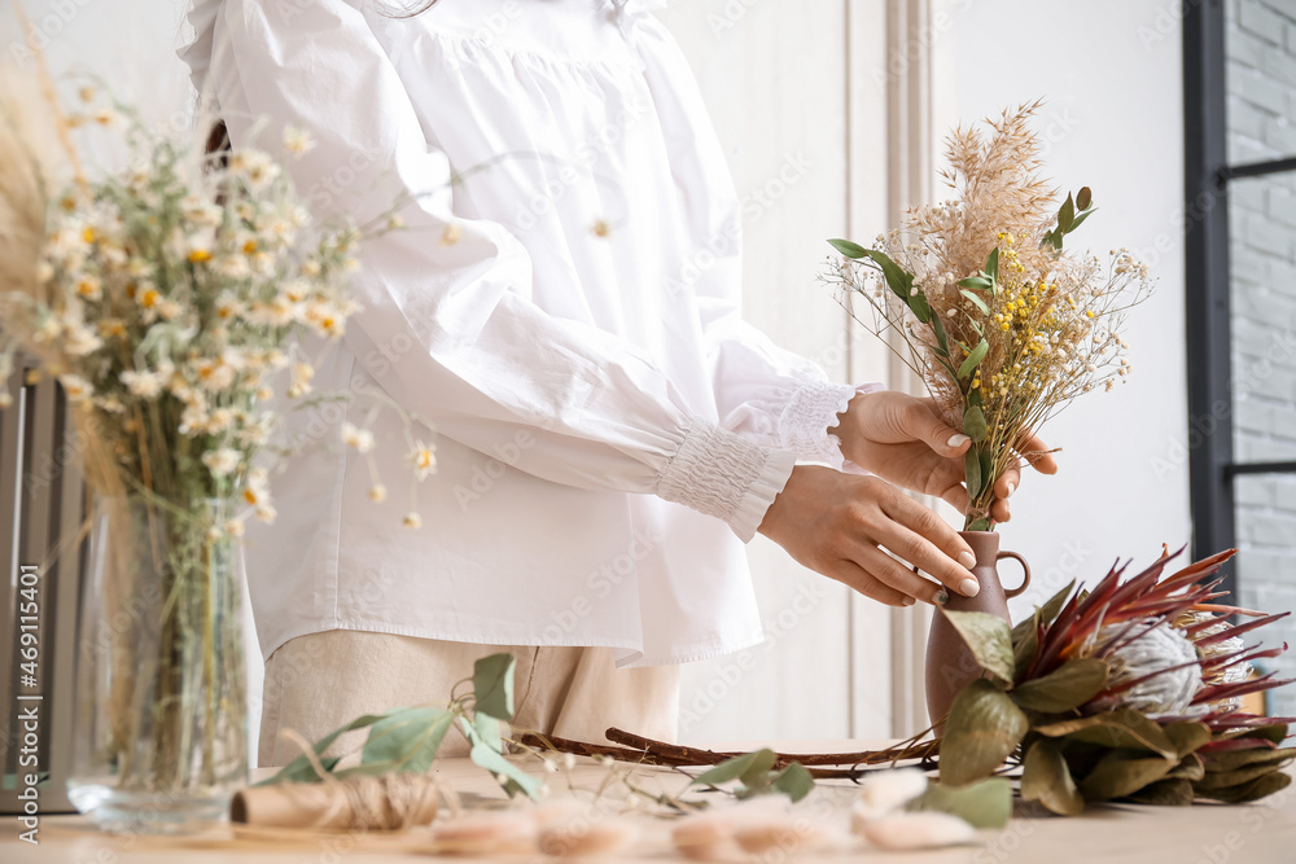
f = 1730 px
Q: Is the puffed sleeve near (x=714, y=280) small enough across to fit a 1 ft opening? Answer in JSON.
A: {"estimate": true}
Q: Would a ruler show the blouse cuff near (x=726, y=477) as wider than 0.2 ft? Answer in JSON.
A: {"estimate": true}
